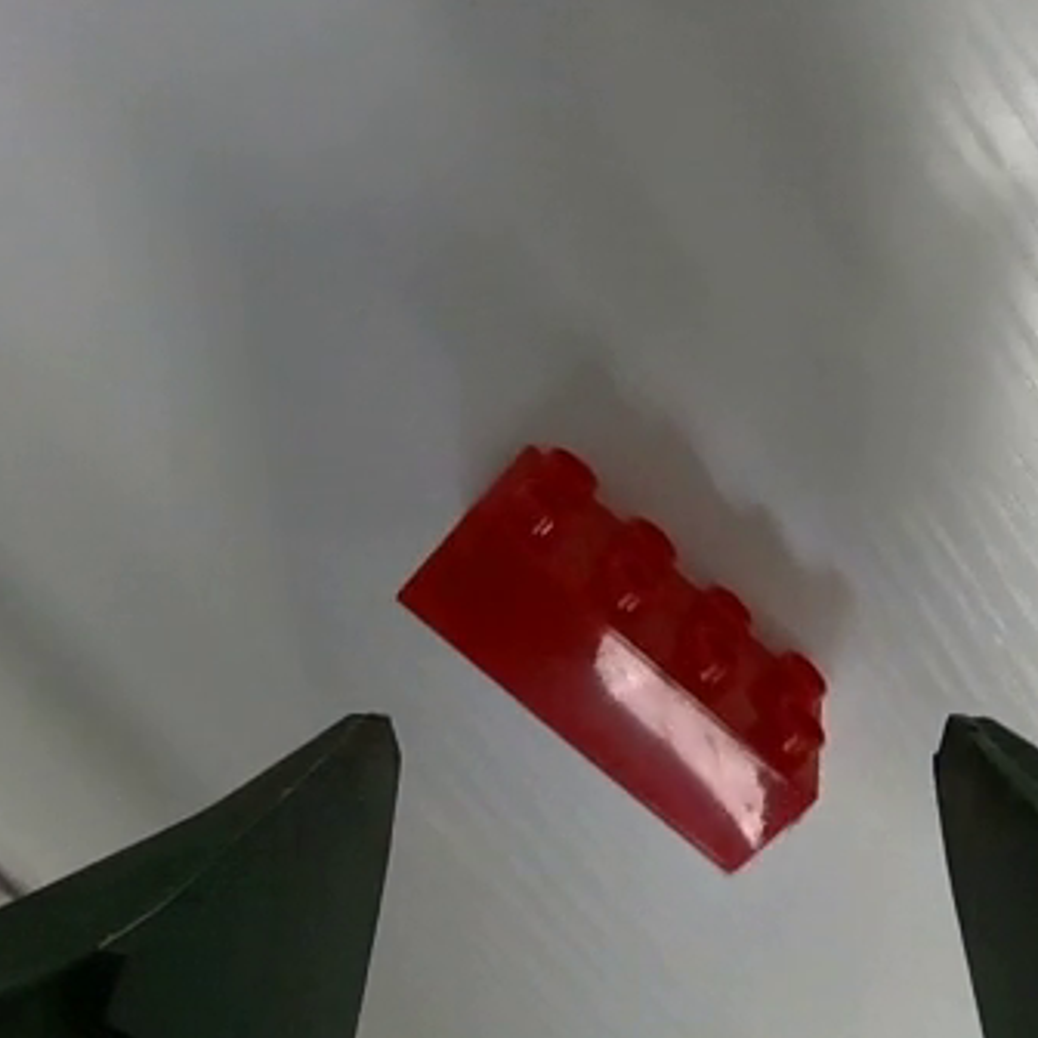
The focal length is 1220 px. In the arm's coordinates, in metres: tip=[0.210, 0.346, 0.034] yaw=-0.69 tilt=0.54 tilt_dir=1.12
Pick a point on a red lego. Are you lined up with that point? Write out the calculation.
Red lego: pixel (563, 597)
Where the gripper would land: (687, 669)
Error right in the picture ~ -0.017 m
Error up in the picture ~ 0.012 m
Picture right, in the arm's axes = (cos(yaw), sin(yaw)) = (cos(-0.69), sin(-0.69)) = (0.771, -0.637)
Picture up, in the arm's axes = (-sin(yaw), cos(yaw)) = (0.637, 0.771)
Move = error right * picture right + error up * picture up = -0.017 * (0.771, -0.637) + 0.012 * (0.637, 0.771) = (-0.005, 0.020) m
New position = tip + move = (0.210, 0.346) + (-0.005, 0.020) = (0.205, 0.366) m
Distance to move = sqrt((-0.005)**2 + 0.020**2) = 0.021 m
Lined up (within 0.02 m)? 0.021 >= 0.02, so no
